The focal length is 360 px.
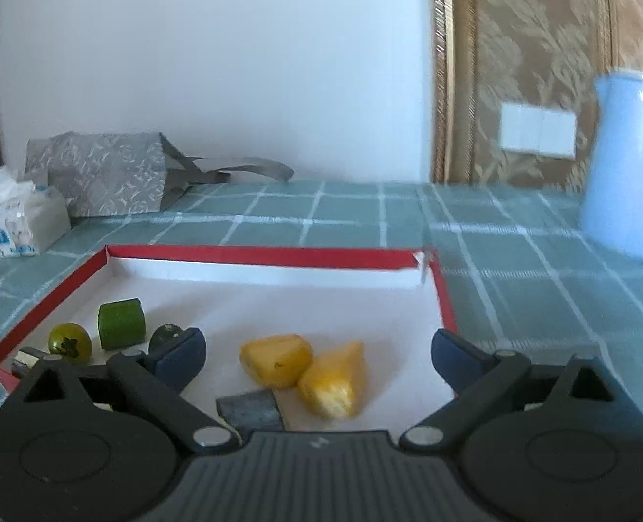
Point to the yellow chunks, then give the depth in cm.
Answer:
[277,360], 20.8 cm

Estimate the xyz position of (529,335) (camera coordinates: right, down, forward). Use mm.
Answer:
(163, 60, 247)

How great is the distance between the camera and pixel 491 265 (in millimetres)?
343

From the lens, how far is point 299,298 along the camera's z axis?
0.299 meters

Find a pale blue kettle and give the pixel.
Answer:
[641, 164]

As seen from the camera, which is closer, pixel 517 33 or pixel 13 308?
pixel 13 308

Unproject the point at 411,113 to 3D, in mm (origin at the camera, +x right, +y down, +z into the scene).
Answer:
(183, -298, 677)

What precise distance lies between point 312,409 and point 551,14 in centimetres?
75.0

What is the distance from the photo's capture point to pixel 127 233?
0.439 meters

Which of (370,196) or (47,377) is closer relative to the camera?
(47,377)

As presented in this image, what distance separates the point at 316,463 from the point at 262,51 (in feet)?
2.491

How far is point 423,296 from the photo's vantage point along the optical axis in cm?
29.0

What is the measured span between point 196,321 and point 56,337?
0.373 ft

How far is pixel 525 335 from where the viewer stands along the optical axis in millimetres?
249

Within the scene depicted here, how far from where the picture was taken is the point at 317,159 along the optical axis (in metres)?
0.743

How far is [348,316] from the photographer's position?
27.6cm

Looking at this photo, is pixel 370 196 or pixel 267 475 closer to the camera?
pixel 267 475

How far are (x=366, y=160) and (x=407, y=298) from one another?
504 mm

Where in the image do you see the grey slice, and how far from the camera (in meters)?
(251, 407), 0.165 meters

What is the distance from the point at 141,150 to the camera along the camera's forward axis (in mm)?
456
